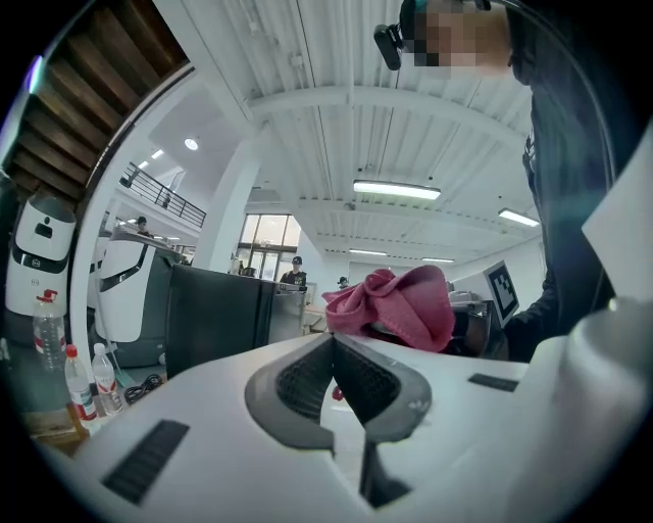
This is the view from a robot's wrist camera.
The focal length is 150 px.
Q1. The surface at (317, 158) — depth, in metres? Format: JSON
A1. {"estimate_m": 1.988}

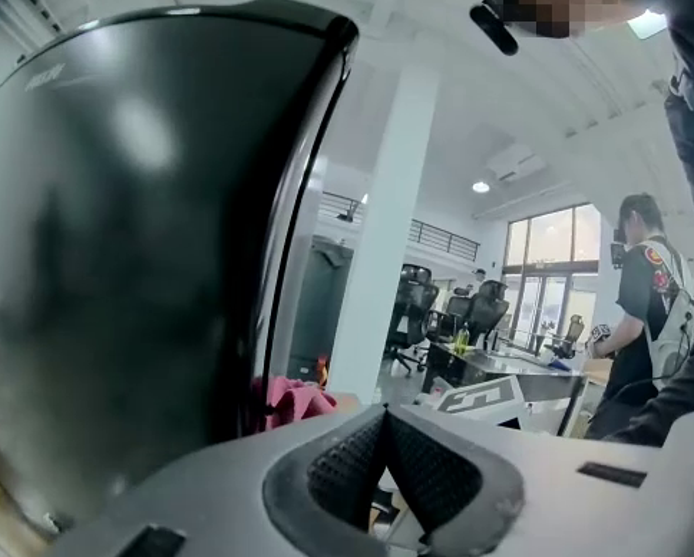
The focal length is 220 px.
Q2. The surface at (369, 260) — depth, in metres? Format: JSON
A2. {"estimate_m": 0.986}

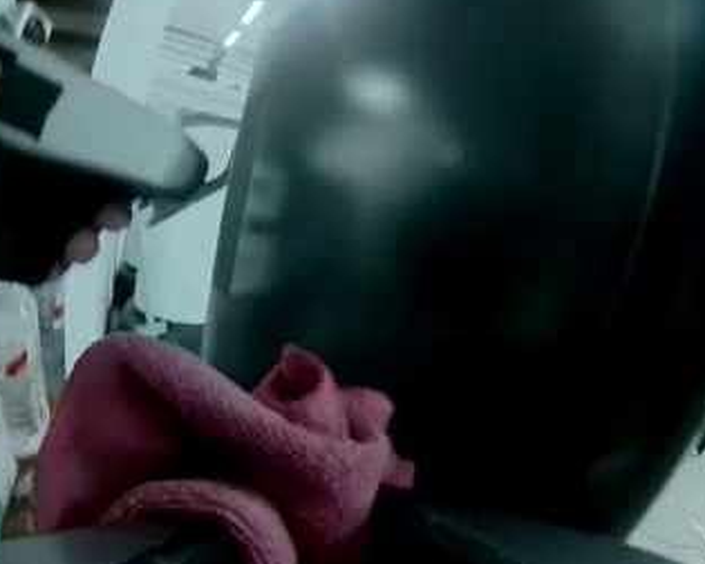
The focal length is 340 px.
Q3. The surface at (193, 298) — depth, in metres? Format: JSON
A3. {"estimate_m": 1.302}

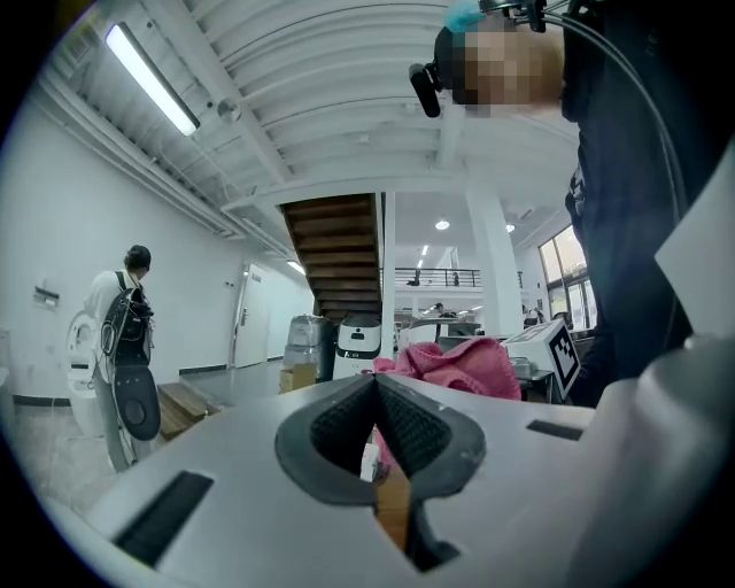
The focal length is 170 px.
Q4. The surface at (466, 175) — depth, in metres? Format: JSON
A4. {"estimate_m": 1.498}

